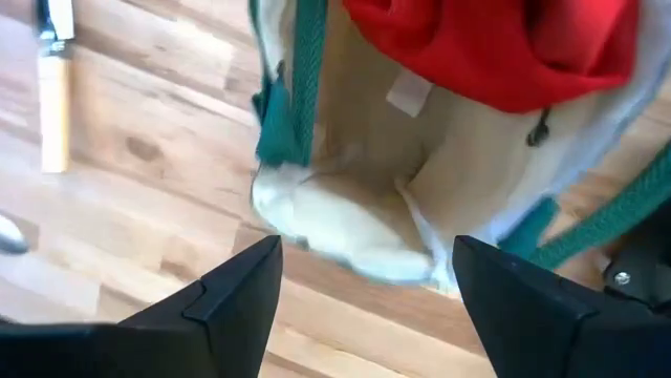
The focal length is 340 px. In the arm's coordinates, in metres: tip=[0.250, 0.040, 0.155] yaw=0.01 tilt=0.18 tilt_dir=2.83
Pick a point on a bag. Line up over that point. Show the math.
Bag: at (388, 177)
Going straight down, the gripper lands at: (392, 152)
Gap right in the picture ≈ -0.002 m
Gap up in the picture ≈ -0.020 m
Picture right, in the arm's axes = (cos(yaw), sin(yaw)) = (cos(0.01), sin(0.01)) = (1.000, 0.010)
Picture up, in the arm's axes = (-sin(yaw), cos(yaw)) = (-0.010, 1.000)
Move = gap right × picture right + gap up × picture up = -0.002 × (1.000, 0.010) + (-0.020) × (-0.010, 1.000) = (-0.002, -0.020) m
Goal = tip + move = (0.250, 0.040) + (-0.002, -0.020) = (0.248, 0.020) m
Length of the move = √((-0.002)² + (-0.020)²) = 0.02010 m
Lined up before moving (within 0.02 m)? 0.02010 ≥ 0.02, so no
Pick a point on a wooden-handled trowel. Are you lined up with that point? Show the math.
Wooden-handled trowel: at (52, 29)
Going straight down, the gripper lands at: (392, 152)
Gap right in the picture ≈ -0.270 m
Gap up in the picture ≈ 0.092 m
Picture right, in the arm's axes = (cos(yaw), sin(yaw)) = (cos(0.01), sin(0.01)) = (1.000, 0.010)
Picture up, in the arm's axes = (-sin(yaw), cos(yaw)) = (-0.010, 1.000)
Move = gap right × picture right + gap up × picture up = -0.270 × (1.000, 0.010) + 0.092 × (-0.010, 1.000) = (-0.271, 0.089) m
Goal = tip + move = (0.250, 0.040) + (-0.271, 0.089) = (-0.021, 0.129) m
Length of the move = √((-0.271)² + 0.089²) = 0.285 m
Lined up (within 0.02 m)? 0.285 ≥ 0.02, so no
